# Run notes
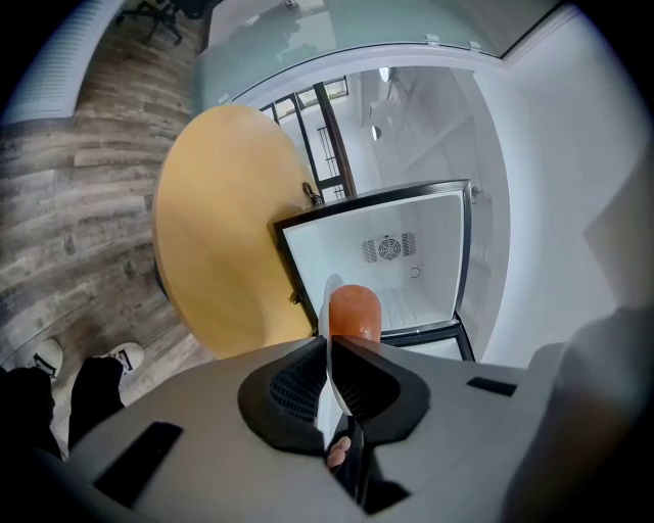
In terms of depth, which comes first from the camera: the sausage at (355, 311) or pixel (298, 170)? sausage at (355, 311)
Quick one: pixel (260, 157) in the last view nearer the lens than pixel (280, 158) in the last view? yep
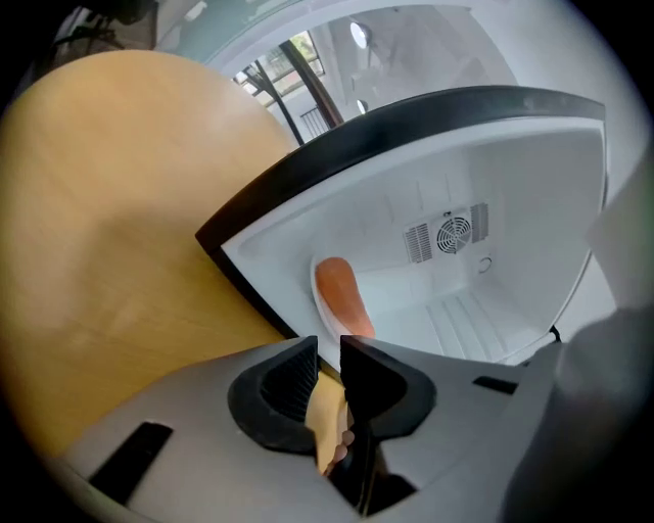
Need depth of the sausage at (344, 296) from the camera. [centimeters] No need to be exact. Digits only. 18
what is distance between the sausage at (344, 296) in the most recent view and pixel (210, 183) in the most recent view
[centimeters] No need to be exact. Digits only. 22
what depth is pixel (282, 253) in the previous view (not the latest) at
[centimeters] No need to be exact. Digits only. 43
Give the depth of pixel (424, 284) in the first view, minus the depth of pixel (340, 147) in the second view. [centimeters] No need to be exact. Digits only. 49
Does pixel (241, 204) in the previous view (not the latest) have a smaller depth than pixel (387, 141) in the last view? nope
